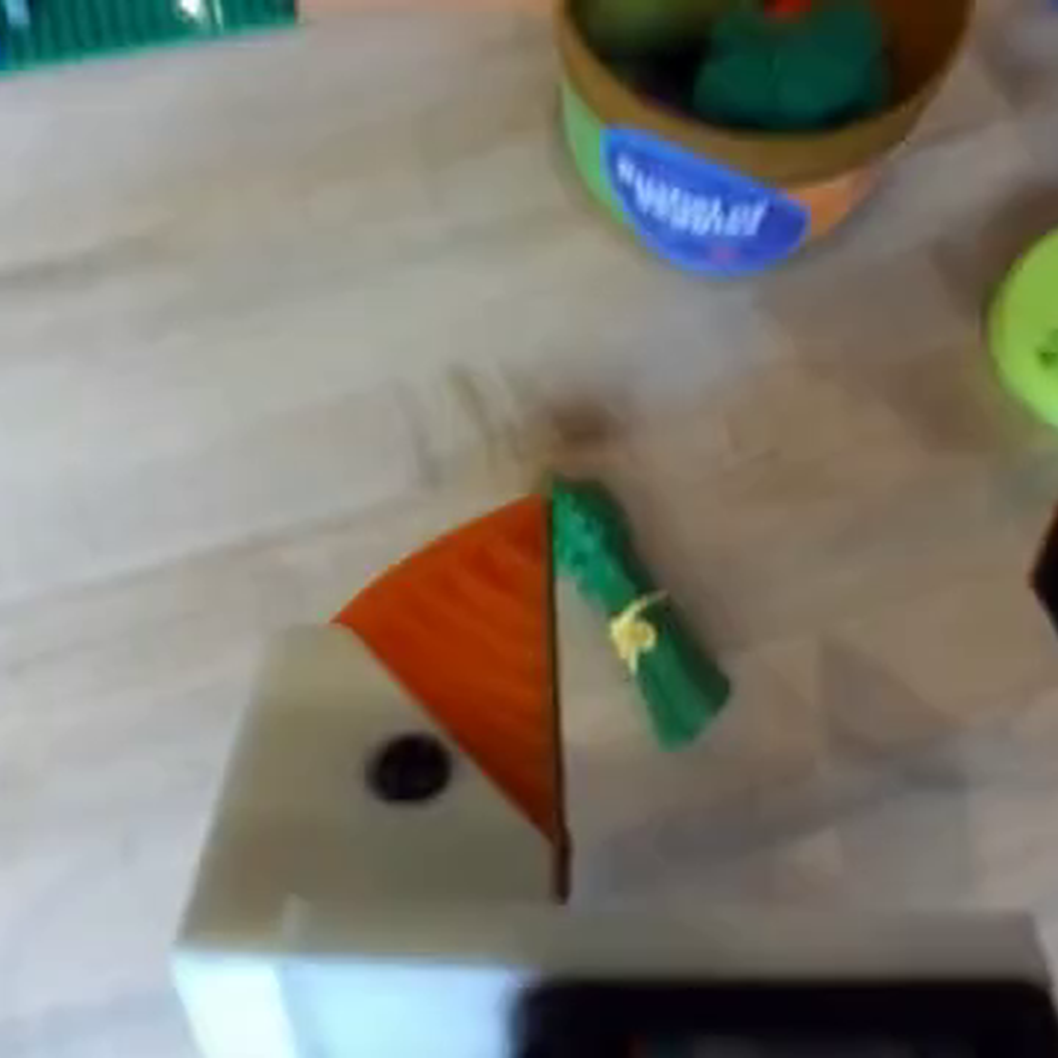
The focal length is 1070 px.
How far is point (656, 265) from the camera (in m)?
0.440
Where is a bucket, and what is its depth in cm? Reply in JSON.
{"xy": [724, 195], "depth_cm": 36.8}
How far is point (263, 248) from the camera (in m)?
0.439
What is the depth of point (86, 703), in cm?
37.0
